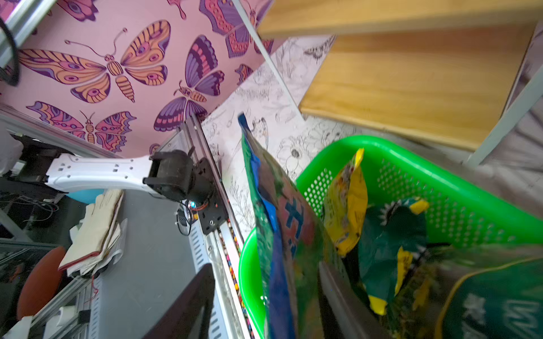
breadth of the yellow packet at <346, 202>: 5 cm
